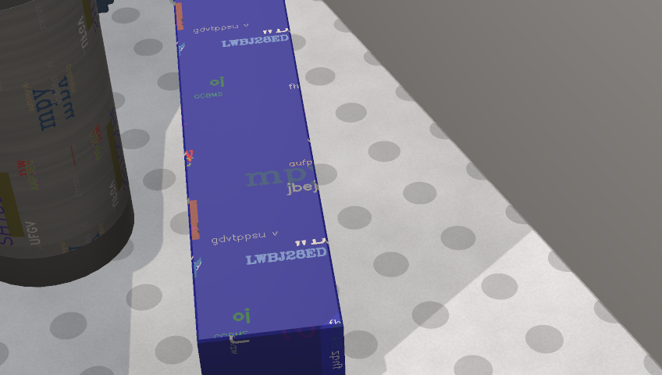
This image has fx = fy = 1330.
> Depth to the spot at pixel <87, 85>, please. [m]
0.455
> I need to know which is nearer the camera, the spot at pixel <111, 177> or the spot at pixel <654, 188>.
spot at pixel <111, 177>
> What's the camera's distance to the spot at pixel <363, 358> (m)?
0.464
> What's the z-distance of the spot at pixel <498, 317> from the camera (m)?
0.477
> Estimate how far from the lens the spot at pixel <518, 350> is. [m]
0.465
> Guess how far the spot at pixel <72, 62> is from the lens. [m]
0.444
